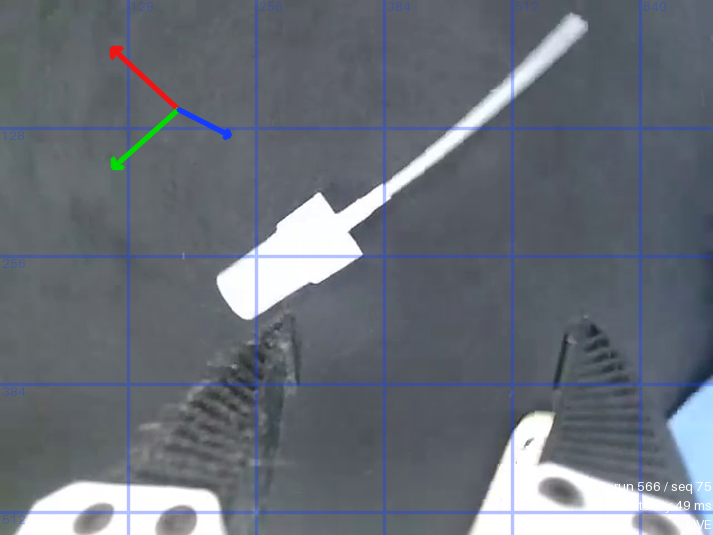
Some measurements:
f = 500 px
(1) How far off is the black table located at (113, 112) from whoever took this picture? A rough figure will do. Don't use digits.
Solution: Five inches.
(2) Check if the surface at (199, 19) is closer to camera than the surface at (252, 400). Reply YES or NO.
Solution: NO.
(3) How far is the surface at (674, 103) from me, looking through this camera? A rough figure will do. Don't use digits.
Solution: Seven inches.
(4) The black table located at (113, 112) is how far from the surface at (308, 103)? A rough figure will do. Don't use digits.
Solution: Two inches.
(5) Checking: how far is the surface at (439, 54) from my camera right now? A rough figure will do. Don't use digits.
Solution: Six inches.
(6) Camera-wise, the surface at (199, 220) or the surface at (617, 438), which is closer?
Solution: The surface at (617, 438).
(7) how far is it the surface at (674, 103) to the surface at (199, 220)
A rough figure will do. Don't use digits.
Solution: Seven inches.
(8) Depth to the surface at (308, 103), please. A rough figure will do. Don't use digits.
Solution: Six inches.
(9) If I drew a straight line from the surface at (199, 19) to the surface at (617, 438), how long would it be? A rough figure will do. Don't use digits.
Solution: Five inches.
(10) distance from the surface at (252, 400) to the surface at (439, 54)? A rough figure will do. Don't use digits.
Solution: Five inches.
